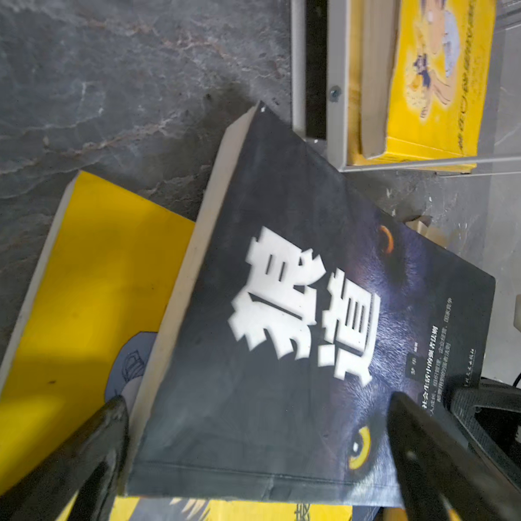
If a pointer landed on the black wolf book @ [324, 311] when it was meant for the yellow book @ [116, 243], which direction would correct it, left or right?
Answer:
left
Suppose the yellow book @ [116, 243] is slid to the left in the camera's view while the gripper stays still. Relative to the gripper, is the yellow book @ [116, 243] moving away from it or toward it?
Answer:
away from it
